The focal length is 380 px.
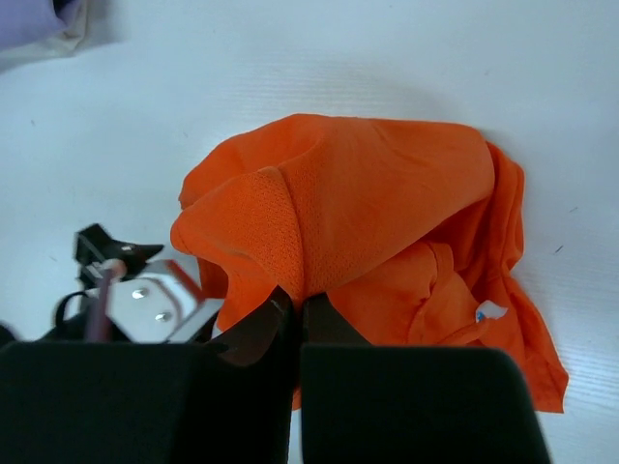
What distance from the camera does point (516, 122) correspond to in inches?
12.75

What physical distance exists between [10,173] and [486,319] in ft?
1.89

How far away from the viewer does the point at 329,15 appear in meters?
0.35

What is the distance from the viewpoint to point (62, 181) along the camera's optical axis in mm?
461

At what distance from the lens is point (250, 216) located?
131 mm

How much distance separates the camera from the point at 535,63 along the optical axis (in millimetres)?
313

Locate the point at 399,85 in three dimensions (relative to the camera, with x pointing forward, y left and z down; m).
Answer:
(0.344, -0.074, -0.131)

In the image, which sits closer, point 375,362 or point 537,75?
point 375,362

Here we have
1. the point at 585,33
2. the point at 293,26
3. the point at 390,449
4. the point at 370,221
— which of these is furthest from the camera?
the point at 293,26

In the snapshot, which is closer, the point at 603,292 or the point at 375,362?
the point at 375,362

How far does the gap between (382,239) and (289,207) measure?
4.8cm

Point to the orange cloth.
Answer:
(387, 193)

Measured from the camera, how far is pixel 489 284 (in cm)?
32.4

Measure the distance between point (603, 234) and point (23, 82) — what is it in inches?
25.16

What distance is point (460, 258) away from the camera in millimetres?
326

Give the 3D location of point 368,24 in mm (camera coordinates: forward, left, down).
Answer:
(343, -45, -186)

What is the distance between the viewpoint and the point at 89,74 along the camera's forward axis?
1.403 ft

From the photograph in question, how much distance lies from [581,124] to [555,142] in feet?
0.08
